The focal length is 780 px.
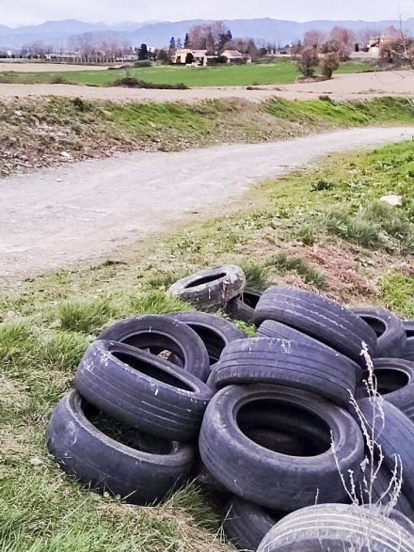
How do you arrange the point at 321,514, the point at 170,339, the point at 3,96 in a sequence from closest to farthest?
1. the point at 321,514
2. the point at 170,339
3. the point at 3,96

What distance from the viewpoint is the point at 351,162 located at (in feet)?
69.4

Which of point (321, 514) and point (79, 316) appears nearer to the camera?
point (321, 514)

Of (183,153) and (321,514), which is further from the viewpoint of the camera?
(183,153)

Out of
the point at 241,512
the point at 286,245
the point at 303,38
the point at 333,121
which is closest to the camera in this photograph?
the point at 241,512

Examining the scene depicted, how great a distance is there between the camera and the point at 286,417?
5698 mm

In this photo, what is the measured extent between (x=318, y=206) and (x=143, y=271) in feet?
17.4

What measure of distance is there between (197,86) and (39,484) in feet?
119

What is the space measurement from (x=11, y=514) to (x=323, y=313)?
110 inches

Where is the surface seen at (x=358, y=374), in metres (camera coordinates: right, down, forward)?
(1.19, 0.77, 6.04)

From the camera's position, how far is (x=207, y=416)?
5.20 metres

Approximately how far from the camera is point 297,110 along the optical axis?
115 feet

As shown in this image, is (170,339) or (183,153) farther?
(183,153)

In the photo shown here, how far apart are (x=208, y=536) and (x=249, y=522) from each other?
0.28m

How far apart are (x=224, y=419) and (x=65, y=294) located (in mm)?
3598

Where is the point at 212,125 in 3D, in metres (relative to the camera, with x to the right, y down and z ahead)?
(0.19, -5.41, 27.67)

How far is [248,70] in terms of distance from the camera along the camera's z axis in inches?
2269

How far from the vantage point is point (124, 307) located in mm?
7668

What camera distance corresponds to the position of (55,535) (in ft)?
14.2

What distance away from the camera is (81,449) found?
508cm

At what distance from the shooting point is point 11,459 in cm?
508

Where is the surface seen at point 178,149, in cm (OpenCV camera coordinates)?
(-86, -383, 2342)

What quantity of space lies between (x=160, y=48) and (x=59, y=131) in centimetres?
5004
